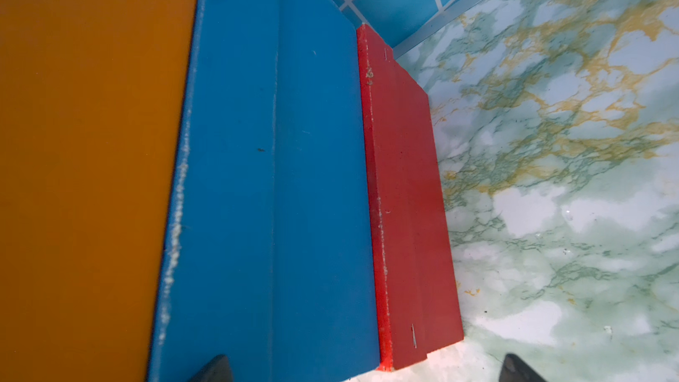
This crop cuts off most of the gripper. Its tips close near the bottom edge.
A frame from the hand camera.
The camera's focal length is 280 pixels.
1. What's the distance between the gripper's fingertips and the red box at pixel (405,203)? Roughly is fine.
From the end effector fingertips to the red box at pixel (405,203) it is 14 centimetres.
